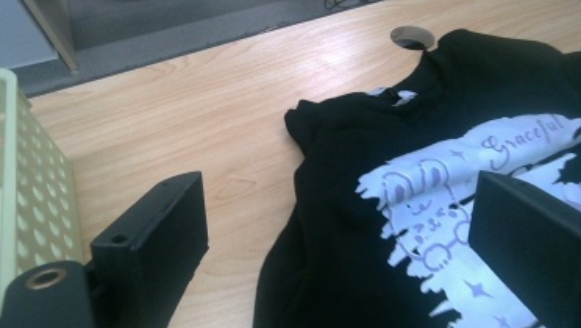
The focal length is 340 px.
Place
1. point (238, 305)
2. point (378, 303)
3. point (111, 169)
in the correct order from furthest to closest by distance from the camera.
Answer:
point (111, 169) > point (238, 305) > point (378, 303)

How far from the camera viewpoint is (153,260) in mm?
70

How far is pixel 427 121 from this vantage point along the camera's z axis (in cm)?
28.7

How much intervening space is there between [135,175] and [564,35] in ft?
1.557

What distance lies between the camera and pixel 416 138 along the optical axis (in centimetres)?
26.8

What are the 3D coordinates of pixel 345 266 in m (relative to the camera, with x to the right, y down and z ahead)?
(0.030, 0.056, 0.183)

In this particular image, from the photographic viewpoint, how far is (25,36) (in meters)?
1.150

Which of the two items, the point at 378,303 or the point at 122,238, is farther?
the point at 378,303

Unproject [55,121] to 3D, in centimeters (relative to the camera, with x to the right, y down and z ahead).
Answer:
(-20.9, -3.8, 30.8)

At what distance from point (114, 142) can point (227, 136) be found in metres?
0.094

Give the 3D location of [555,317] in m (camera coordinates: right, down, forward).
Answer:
(0.055, 0.032, 0.068)

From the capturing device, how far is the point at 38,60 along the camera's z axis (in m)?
1.216

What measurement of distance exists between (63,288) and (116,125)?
27.5 cm

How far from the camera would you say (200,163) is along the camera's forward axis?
10.79 inches

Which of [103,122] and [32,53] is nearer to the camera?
[103,122]

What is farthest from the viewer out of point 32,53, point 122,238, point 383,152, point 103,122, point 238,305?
point 32,53

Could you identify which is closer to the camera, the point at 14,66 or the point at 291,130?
the point at 291,130

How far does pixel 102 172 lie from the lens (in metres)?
0.271

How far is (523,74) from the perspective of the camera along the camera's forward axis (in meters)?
0.287

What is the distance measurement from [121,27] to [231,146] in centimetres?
148.1

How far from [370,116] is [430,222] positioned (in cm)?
9.7

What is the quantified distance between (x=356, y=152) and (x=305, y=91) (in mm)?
114

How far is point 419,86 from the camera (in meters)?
0.318
